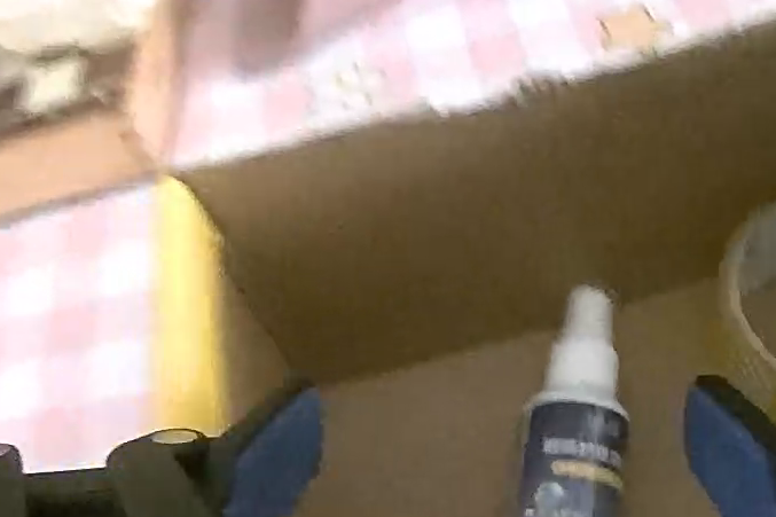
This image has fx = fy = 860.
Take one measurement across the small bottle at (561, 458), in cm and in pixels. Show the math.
Physical span ~ 2.9 cm
Opposite edges: (523, 455), (622, 465)
Span in the image = sqrt((622 - 523)**2 + (465 - 455)**2) = 100 px
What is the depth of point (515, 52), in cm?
40.6
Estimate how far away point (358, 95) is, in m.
0.402
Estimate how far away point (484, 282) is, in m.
0.272
